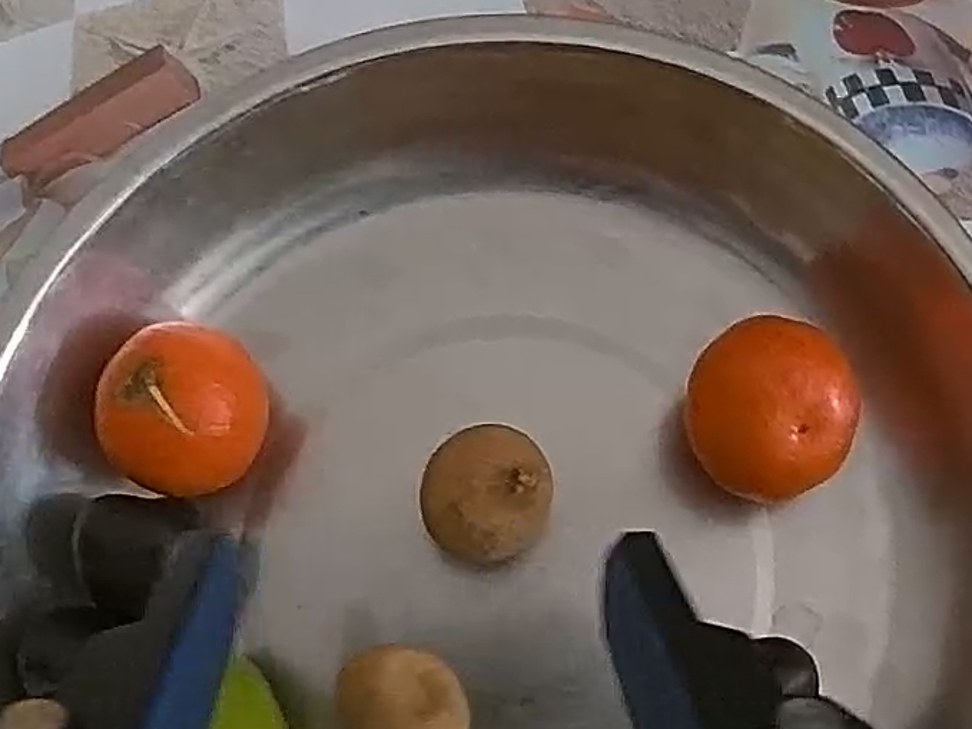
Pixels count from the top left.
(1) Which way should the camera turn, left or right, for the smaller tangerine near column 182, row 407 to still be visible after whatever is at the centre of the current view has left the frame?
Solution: Left
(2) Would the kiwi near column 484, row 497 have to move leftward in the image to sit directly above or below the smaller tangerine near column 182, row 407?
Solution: Yes
